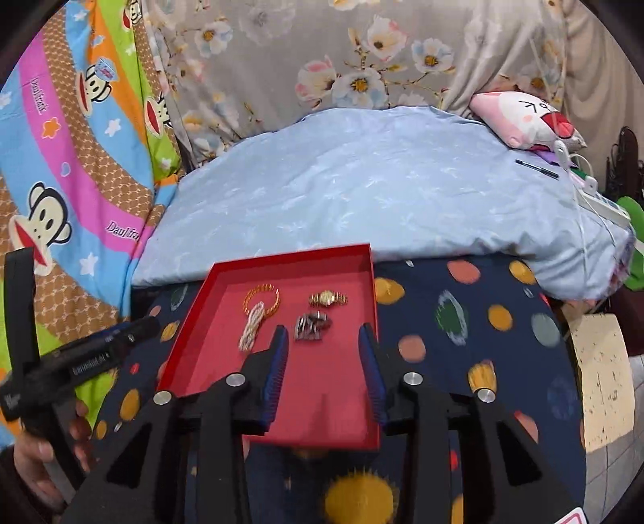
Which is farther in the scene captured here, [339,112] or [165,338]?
[339,112]

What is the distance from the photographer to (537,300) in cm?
24.4

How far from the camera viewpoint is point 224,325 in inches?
13.17

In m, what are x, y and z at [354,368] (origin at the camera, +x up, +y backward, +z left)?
(-0.103, -0.252, -0.033)

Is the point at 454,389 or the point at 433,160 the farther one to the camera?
the point at 433,160

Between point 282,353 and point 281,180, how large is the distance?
54.7 cm

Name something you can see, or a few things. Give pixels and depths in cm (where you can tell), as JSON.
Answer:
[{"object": "pink plush toy", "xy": [527, 121]}, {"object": "light blue bedcover", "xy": [395, 194], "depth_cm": 43.1}, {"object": "cork board", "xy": [600, 375]}, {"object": "gold bangle", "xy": [262, 299]}, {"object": "pearl bracelet", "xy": [252, 325]}, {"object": "gold watch", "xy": [328, 298], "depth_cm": 31.7}]

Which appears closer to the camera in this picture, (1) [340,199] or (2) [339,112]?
(1) [340,199]

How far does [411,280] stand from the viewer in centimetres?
31.7

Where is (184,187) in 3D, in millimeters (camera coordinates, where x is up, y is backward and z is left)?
(300, -755, 498)

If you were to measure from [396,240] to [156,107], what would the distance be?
102.0 cm

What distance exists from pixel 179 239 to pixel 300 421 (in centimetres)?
45.1

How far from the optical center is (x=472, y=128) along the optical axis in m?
0.68

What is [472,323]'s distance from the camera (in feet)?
0.83

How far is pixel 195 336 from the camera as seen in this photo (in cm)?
30.0

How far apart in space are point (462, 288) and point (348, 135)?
68.2 centimetres

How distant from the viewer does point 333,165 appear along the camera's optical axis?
585 millimetres

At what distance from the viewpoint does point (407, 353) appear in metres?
0.25
